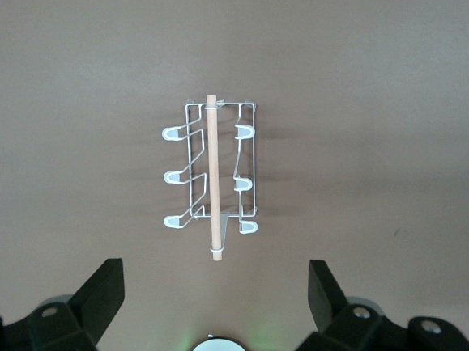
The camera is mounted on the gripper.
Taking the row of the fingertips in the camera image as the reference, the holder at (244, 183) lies above it.
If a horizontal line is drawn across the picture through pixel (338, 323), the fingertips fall above it.
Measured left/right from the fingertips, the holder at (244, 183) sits 0.022 m right.
